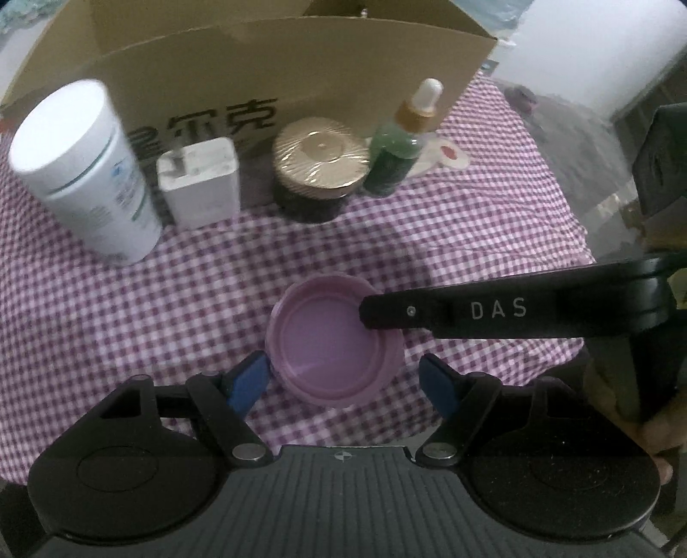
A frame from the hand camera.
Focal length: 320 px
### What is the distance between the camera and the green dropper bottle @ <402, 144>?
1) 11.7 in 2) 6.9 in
2)

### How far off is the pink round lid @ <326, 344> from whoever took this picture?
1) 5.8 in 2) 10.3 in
1)

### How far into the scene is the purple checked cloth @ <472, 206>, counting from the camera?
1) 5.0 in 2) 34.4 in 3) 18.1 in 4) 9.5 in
4)

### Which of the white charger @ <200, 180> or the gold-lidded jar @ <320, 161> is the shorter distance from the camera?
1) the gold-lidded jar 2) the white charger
2)

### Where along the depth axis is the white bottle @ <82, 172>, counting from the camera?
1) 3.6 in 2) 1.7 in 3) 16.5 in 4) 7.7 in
1)

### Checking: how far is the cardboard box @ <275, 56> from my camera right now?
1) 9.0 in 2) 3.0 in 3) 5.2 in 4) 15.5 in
3)

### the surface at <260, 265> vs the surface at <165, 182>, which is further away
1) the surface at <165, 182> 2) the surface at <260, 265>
2)

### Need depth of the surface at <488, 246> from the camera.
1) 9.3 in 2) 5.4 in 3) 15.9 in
1)

